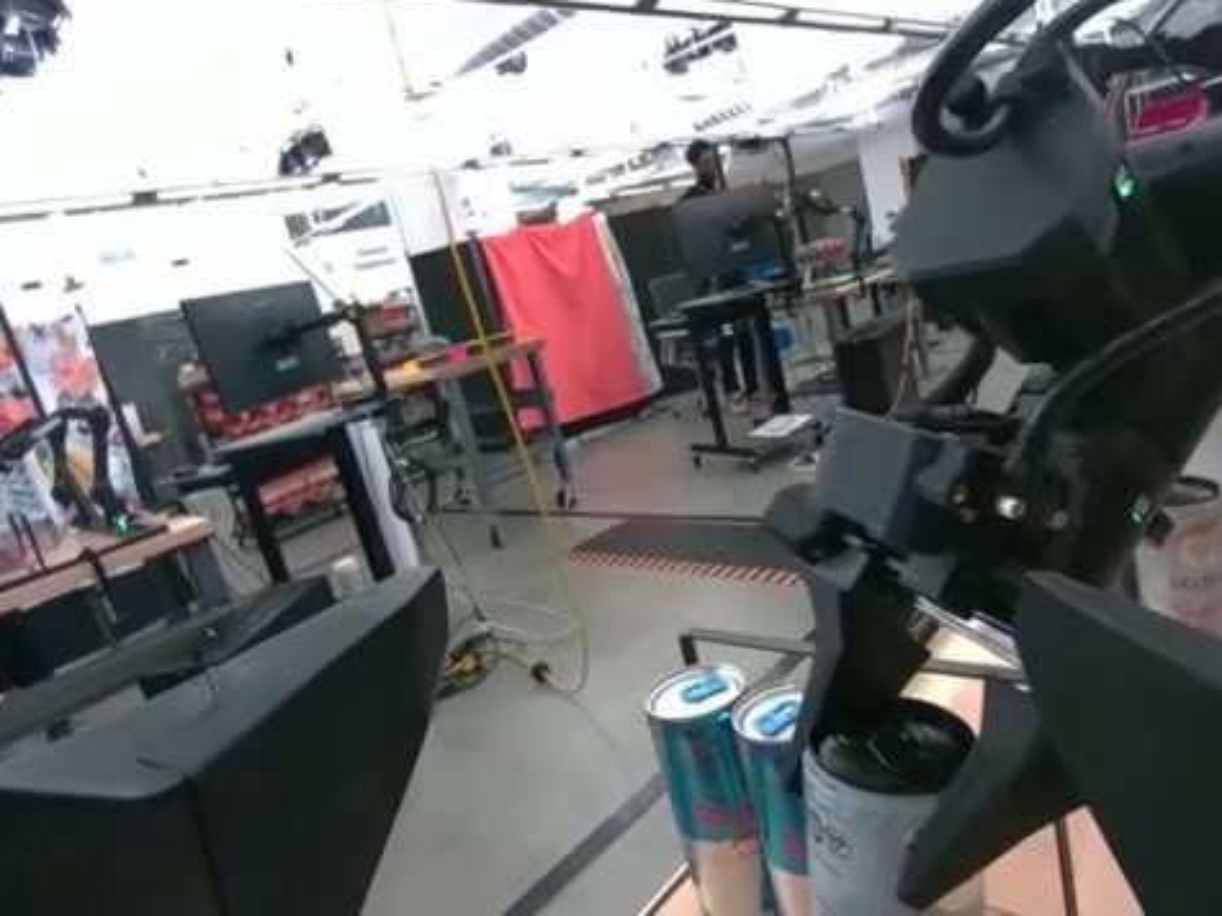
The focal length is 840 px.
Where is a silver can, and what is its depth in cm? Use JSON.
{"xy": [870, 791], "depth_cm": 25.3}
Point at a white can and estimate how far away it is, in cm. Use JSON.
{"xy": [1184, 569], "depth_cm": 54.9}
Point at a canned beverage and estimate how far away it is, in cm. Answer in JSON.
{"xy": [693, 696], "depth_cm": 40.7}
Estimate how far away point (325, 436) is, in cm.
330.7
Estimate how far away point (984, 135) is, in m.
0.23
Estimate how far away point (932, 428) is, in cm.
26.8
